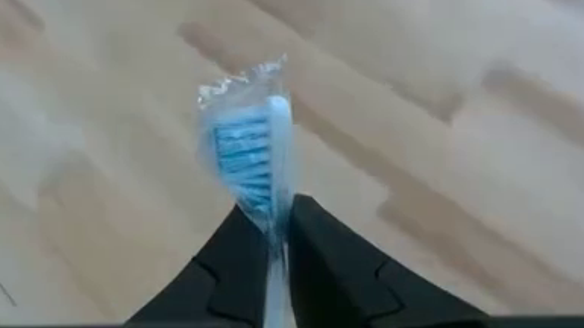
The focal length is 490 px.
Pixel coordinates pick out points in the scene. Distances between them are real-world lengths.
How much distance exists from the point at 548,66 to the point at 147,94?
0.683 ft

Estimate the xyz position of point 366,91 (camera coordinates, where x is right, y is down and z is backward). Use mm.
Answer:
(37, -37, -259)

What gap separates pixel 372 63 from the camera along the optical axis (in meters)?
0.27

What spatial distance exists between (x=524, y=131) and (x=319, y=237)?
189 millimetres

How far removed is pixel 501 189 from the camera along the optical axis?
23.6cm

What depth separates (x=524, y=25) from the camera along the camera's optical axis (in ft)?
0.86

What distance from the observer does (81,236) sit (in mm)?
250

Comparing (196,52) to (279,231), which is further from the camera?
(196,52)

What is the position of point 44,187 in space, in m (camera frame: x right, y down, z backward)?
(-0.138, 0.013, -0.262)

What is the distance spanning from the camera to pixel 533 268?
0.733ft

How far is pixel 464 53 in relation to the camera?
0.26 meters

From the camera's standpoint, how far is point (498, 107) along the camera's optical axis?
249 millimetres

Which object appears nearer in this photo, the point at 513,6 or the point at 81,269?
the point at 81,269

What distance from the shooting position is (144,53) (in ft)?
0.93

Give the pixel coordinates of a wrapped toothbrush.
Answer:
(255, 158)

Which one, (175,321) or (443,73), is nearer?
(175,321)

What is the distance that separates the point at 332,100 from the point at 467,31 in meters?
0.08

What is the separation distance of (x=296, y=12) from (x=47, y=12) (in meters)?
0.17
